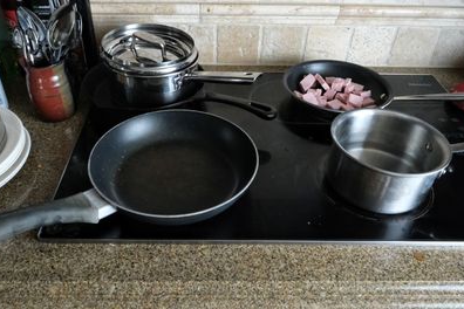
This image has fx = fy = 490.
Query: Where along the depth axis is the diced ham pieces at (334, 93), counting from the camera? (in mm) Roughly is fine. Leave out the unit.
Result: 1001
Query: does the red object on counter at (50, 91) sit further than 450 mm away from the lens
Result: Yes.
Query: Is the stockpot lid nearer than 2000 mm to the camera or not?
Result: Yes.
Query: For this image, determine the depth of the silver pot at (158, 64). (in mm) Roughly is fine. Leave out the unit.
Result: 920
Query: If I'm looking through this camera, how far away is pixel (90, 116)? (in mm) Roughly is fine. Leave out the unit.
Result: 980
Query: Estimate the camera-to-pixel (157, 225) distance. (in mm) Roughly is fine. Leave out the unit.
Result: 757
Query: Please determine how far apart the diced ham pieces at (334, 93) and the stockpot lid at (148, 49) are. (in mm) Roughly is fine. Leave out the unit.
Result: 393
